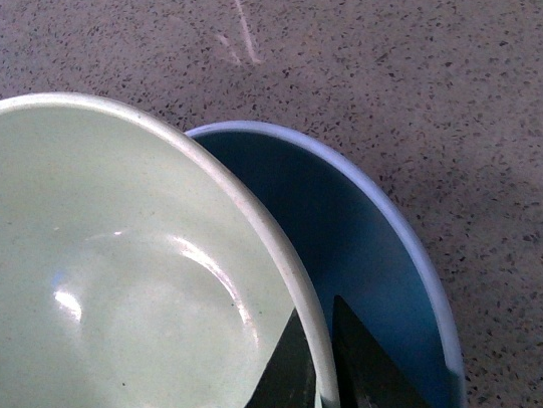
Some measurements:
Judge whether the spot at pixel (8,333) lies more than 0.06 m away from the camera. yes
